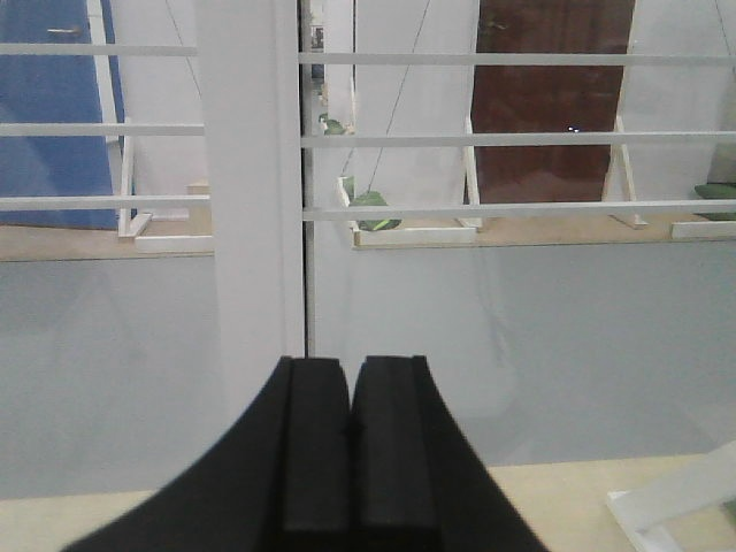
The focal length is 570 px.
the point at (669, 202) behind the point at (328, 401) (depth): 0.43 metres.
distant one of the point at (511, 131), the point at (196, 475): The point at (511, 131).
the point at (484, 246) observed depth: 0.53 metres.
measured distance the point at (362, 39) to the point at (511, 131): 0.15 metres.
